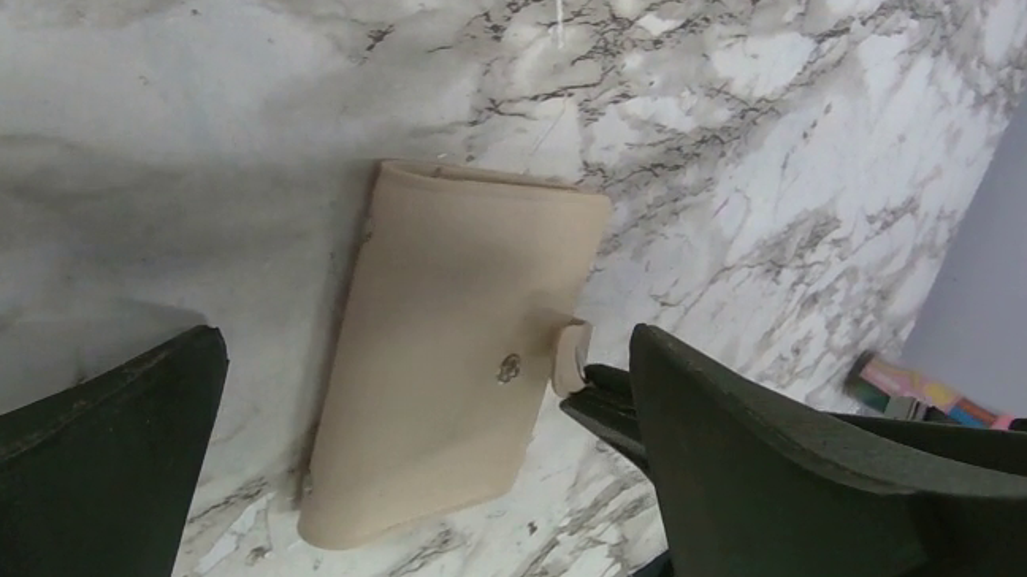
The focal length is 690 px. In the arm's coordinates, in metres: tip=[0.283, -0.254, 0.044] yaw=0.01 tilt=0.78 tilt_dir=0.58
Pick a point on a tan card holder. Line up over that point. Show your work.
Tan card holder: pixel (481, 244)
Where the gripper would land: (365, 297)
Offset right in the picture: about 0.031 m
Offset up in the picture: about 0.006 m
Picture right, in the arm's axes = (cos(yaw), sin(yaw)) = (cos(0.01), sin(0.01)) = (1.000, 0.010)
Picture up, in the arm's axes = (-sin(yaw), cos(yaw)) = (-0.010, 1.000)
Move = offset right * picture right + offset up * picture up = 0.031 * (1.000, 0.010) + 0.006 * (-0.010, 1.000) = (0.031, 0.006) m
New position = tip + move = (0.283, -0.254) + (0.031, 0.006) = (0.314, -0.248) m
Length of the move = sqrt(0.031^2 + 0.006^2) = 0.032 m
Lined up before the move (within 0.02 m)? 0.032 >= 0.02, so no
